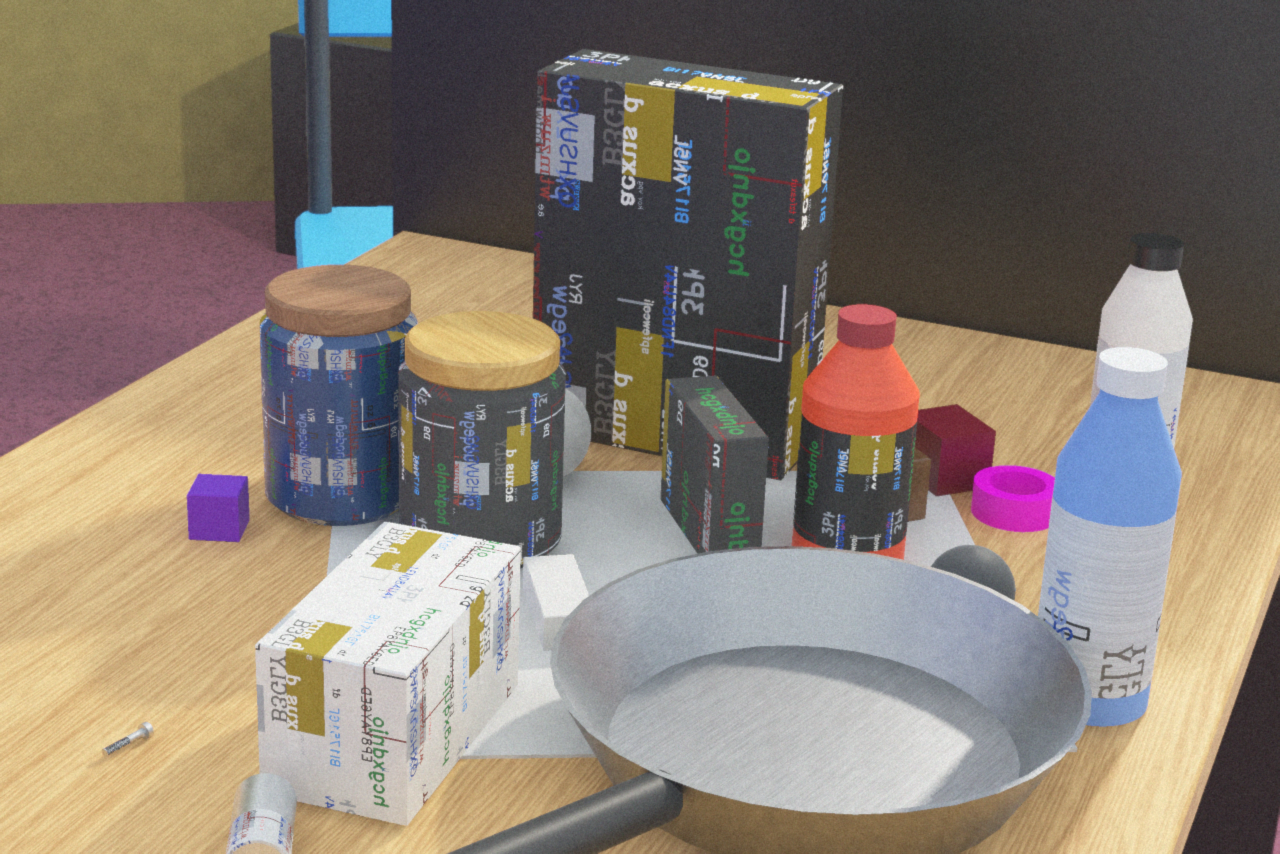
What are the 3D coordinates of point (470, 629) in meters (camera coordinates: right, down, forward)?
(-0.074, 0.089, 0.966)

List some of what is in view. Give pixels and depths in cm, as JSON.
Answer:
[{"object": "pan", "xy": [806, 707], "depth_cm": 102.6}, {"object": "block", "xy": [552, 592], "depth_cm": 109.1}]

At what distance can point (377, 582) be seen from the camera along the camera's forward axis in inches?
38.35

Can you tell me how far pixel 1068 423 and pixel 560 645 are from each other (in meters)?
0.499

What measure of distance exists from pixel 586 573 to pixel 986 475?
248 mm

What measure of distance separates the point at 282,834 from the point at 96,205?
3.373 m

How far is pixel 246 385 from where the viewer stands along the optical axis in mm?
1379

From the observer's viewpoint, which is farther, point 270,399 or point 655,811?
point 270,399

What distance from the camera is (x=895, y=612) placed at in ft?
3.526

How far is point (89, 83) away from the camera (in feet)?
13.181

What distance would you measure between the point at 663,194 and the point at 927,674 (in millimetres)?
331

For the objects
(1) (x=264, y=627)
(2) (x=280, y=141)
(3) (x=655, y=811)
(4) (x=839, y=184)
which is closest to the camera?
(3) (x=655, y=811)

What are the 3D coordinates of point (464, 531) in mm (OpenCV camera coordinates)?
(-90, 54, 1132)

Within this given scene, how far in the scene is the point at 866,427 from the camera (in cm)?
112.7

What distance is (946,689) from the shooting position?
3.433 feet

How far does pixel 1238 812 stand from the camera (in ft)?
5.170

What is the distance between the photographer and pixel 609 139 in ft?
4.058

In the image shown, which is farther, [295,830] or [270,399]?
[270,399]
